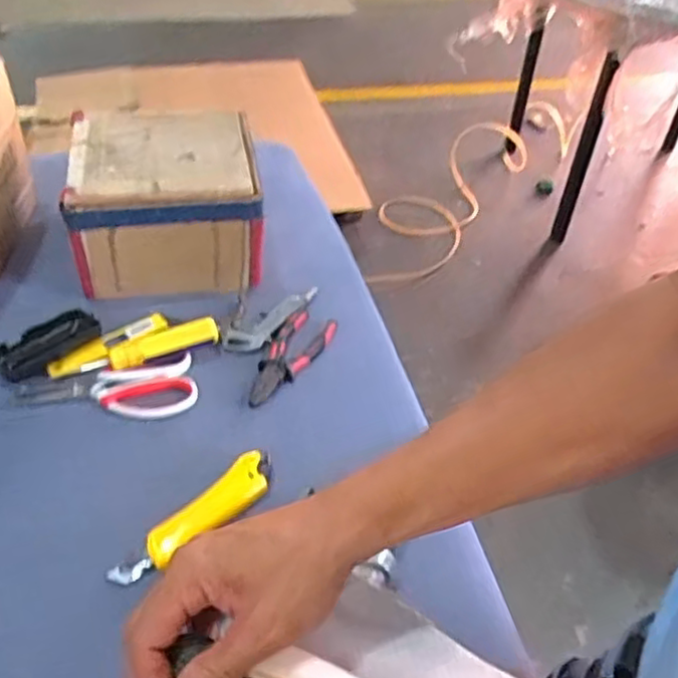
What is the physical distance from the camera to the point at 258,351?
29.67 inches

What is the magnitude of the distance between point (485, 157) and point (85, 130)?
2.01 m

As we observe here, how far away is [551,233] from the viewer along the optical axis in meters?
2.29

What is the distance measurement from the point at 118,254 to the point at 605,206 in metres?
2.10

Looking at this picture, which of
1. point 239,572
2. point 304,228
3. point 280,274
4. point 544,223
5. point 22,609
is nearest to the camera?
point 239,572

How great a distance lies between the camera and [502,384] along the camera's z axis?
37.6 cm

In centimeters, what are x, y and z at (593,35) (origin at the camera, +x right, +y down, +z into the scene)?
(65.6, -78.7, 189.0)

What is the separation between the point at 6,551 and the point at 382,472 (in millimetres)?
378

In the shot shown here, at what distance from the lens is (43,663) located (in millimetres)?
496

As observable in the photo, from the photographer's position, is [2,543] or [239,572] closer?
[239,572]

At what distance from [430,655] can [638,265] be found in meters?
2.18

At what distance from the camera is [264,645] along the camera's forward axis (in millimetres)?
317

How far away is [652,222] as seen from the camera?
2.48 m

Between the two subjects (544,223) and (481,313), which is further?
(544,223)

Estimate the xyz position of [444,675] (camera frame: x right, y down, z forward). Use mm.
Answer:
(55, 177, 369)

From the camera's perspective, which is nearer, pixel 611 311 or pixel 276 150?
pixel 611 311

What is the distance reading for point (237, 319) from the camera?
0.79 metres

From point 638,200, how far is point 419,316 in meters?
1.17

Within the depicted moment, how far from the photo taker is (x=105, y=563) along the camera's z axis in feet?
1.87

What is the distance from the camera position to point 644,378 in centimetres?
36.3

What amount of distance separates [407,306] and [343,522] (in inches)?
68.22

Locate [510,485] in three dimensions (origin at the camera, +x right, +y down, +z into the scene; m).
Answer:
(0.088, 0.076, 0.367)

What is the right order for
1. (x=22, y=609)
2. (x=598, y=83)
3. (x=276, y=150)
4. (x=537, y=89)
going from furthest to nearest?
1. (x=537, y=89)
2. (x=598, y=83)
3. (x=276, y=150)
4. (x=22, y=609)
